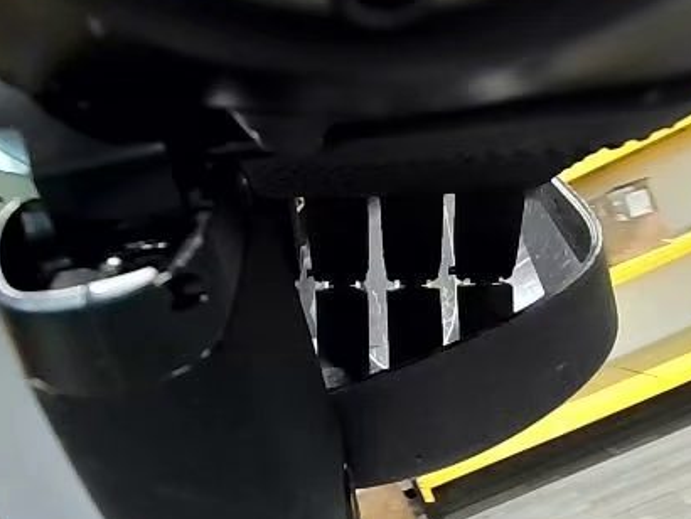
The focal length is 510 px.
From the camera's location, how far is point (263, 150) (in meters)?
0.066

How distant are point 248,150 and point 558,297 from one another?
69 mm

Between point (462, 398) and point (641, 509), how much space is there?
126.6cm

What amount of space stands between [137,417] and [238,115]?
42 mm

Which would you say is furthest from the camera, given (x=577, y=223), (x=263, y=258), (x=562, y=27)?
(x=577, y=223)

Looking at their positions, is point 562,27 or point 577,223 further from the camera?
point 577,223

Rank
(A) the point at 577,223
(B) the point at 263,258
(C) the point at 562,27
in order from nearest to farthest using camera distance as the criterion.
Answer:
1. (C) the point at 562,27
2. (B) the point at 263,258
3. (A) the point at 577,223

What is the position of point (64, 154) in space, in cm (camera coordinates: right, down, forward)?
(-3.4, -1.2, 6.5)

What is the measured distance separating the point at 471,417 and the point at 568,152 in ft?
0.190

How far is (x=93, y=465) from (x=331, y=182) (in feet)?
0.178

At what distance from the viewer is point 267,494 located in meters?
0.077

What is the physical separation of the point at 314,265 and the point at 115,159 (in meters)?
0.080

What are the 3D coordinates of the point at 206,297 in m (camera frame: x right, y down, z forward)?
(-0.018, 0.005, 0.066)

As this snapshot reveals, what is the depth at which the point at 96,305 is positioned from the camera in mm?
62

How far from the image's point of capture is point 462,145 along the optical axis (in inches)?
2.47

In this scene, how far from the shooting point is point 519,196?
0.111 metres

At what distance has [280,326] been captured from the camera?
2.98 inches

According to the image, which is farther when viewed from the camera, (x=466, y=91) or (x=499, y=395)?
(x=499, y=395)

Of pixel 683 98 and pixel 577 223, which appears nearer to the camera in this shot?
pixel 683 98

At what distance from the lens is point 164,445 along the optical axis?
0.231 feet

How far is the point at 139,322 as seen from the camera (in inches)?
2.49

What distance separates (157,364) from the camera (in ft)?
0.217

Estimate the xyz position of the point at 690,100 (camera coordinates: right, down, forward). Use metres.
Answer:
(0.040, -0.018, 0.062)
